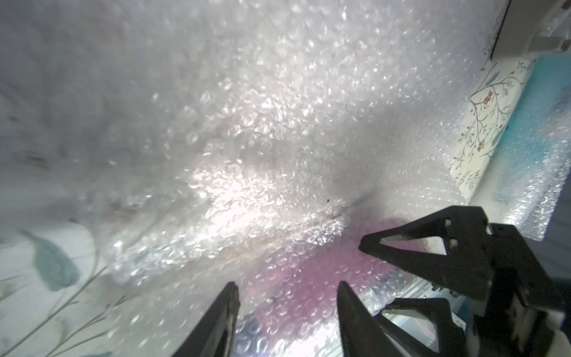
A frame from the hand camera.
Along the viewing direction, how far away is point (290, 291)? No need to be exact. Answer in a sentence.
The distance from the camera to point (290, 291) comes out to 13 cm.
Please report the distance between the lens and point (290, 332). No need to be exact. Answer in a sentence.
From the look of it, point (290, 332) is 12 cm from the camera.
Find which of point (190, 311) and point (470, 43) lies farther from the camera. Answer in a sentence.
Depth comparison of point (190, 311) and point (470, 43): the farther is point (470, 43).
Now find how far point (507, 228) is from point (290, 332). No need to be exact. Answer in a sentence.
The vector from point (290, 332) to point (507, 228) has a length of 16 cm.
